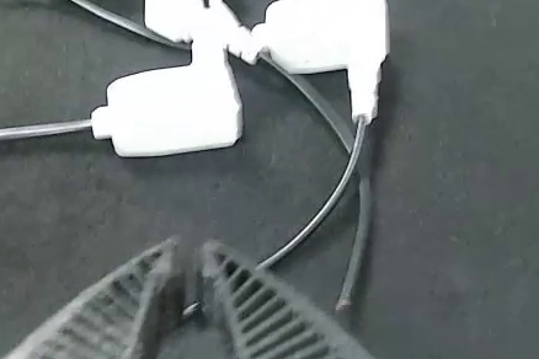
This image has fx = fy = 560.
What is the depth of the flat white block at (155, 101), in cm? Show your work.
Physical size ≈ 5.6 cm
Endpoints: (93, 111), (238, 90)
Size in pixels = √((238 − 93)² + (111 − 90)²) = 147 px
Depth = focal length × physical size / size in pixels = 560 × 5.6 / 147 = 21.3 cm
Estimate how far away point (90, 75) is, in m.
0.233
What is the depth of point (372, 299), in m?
0.181
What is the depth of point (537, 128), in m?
0.213
